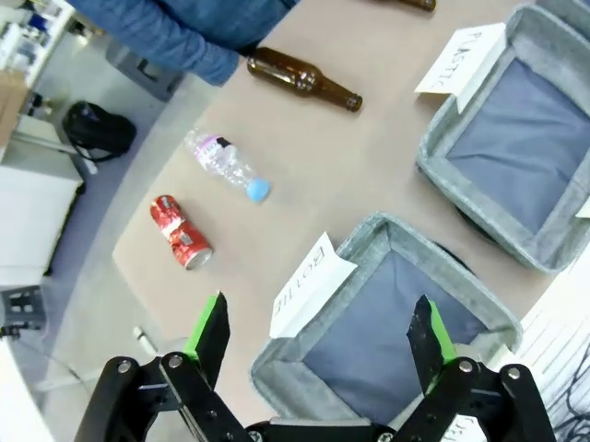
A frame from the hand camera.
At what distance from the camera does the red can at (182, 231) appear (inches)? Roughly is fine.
20 inches
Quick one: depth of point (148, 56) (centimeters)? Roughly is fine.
52 centimeters
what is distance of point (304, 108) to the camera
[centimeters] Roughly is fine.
50 centimeters
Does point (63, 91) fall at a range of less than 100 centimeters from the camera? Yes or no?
No
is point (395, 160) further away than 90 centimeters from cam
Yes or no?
No
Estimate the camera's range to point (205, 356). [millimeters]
110 millimeters
